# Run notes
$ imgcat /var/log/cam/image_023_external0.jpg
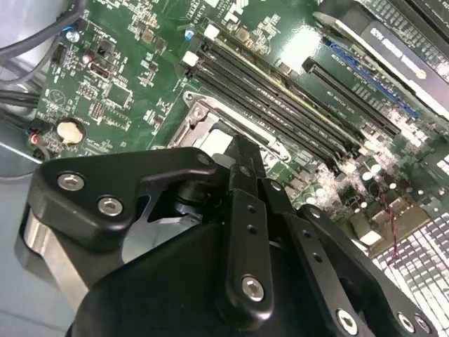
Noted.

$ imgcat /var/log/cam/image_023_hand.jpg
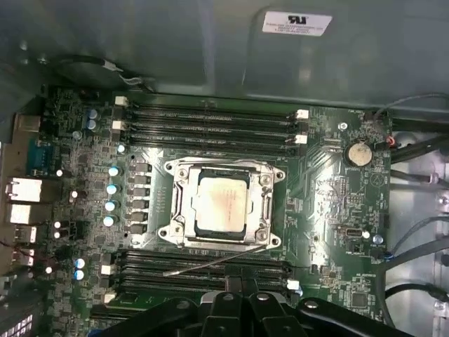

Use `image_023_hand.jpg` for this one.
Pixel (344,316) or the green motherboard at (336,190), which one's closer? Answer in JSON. {"answer": "pixel (344,316)"}
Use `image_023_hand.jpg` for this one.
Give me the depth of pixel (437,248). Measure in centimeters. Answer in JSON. {"answer_cm": 18.3}
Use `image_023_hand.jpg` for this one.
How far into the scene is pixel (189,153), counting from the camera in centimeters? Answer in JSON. {"answer_cm": 24.2}
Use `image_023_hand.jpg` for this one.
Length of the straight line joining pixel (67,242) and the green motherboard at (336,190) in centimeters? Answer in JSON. {"answer_cm": 23.7}
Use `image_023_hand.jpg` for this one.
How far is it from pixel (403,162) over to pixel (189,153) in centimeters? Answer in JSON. {"answer_cm": 20.2}
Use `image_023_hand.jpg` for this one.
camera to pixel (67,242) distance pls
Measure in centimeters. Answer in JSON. {"answer_cm": 23.5}
